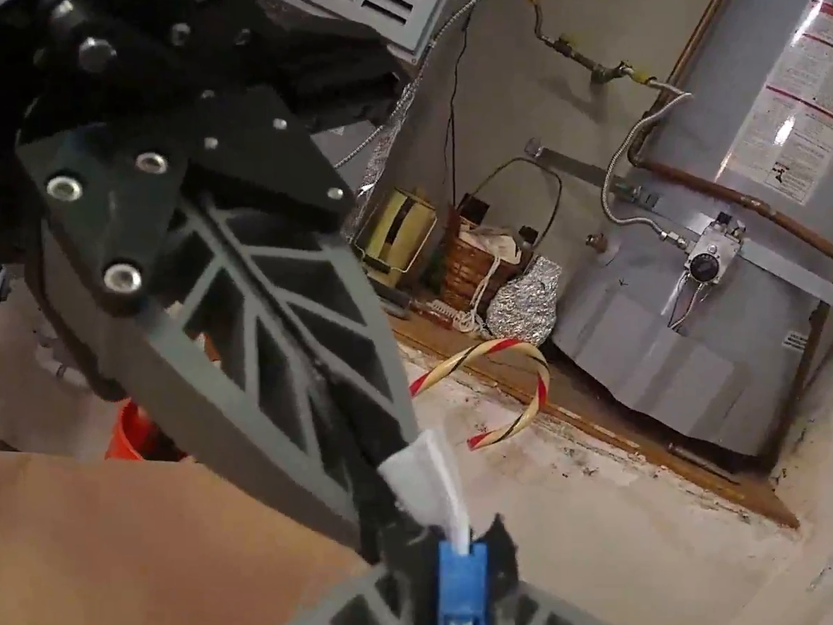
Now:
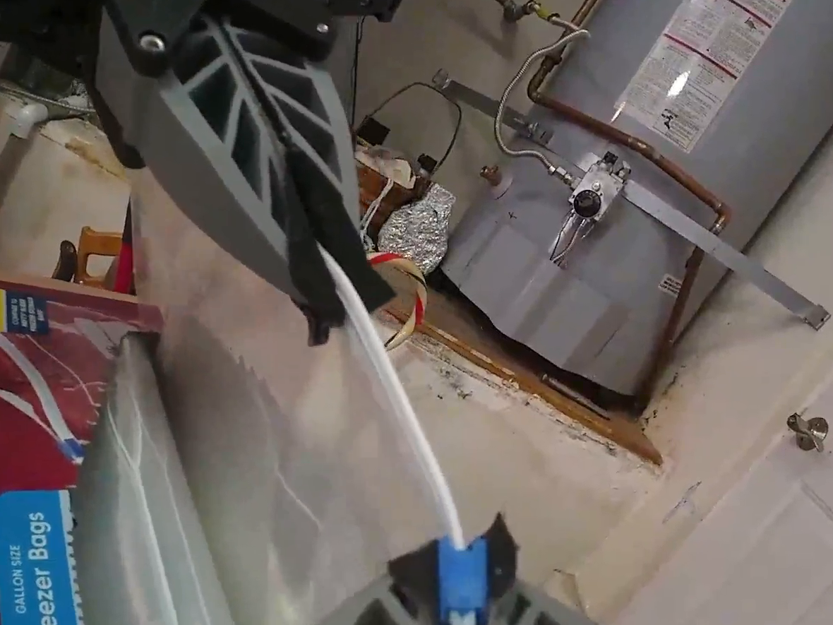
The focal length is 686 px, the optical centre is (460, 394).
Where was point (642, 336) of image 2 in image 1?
[768, 395]
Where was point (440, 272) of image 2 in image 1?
[552, 345]
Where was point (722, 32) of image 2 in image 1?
[827, 79]
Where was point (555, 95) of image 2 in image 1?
[657, 157]
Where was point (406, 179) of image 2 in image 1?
[512, 255]
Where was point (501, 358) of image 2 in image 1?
[625, 431]
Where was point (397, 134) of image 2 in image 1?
[497, 210]
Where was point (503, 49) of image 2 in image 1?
[594, 112]
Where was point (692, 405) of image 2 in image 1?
[826, 463]
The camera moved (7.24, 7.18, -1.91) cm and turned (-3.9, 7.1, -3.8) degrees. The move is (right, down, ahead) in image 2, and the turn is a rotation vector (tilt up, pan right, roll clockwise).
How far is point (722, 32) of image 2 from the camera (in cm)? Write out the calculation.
Match in image 1: (827, 79)
Lens distortion: too large to triangulate
Depth by eye: about 133.0 cm
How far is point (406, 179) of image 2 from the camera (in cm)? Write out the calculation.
Match in image 1: (512, 255)
Lens distortion: small
With the camera's turn undone = (512, 255) rotated by (3.9, -7.1, 3.8) degrees = (438, 207)
Shift in x = 438 - 406 = 32 px
Pixels from centre = 438 - 460 = -22 px
Depth = (focal length * move right - pixels from centre * move ahead) / shift = (686 * 7.24 - (-22) * (-1.91)) / 32 = (4966.64 - 42.02) / 32 = 4924.62 / 32 = 153.9 cm
